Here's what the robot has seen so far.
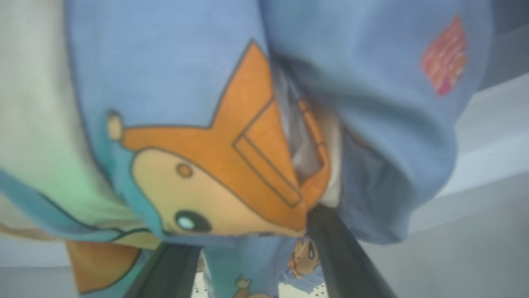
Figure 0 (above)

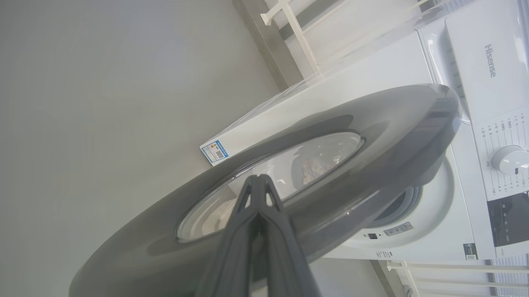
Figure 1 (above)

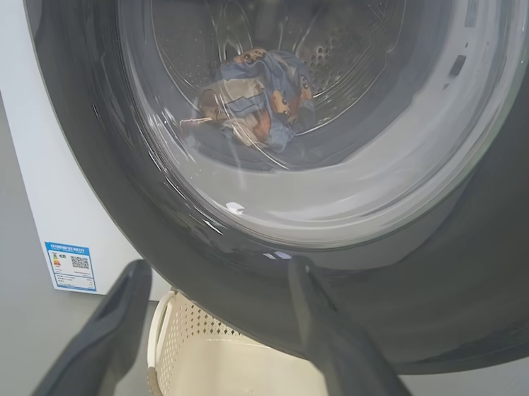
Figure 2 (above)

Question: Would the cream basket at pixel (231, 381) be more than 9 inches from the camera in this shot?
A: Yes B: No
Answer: A

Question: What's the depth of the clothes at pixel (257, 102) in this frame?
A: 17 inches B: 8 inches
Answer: A

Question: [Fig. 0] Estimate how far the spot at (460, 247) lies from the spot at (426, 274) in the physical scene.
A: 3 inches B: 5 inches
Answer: B

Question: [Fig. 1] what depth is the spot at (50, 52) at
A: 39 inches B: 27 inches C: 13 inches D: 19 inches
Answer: D

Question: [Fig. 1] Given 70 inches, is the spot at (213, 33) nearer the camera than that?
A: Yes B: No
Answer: A

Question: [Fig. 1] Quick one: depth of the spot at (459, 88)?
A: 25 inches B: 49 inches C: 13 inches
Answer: C

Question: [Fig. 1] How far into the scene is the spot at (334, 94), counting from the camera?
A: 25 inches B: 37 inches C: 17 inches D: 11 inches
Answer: C

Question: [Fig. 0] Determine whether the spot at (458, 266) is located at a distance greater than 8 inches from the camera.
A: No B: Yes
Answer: B

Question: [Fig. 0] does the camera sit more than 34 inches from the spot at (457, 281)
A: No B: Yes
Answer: A

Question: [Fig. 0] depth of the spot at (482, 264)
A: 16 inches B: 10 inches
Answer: A

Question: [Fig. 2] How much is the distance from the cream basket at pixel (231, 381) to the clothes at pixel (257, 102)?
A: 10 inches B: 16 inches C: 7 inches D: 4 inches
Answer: B

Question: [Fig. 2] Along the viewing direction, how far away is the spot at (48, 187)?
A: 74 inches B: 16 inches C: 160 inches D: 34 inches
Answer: B

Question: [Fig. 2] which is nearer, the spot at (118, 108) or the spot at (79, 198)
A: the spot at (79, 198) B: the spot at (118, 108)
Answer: B

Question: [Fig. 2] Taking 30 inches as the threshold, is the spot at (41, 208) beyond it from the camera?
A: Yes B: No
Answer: B

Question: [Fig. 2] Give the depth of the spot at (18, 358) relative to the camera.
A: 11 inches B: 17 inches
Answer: B

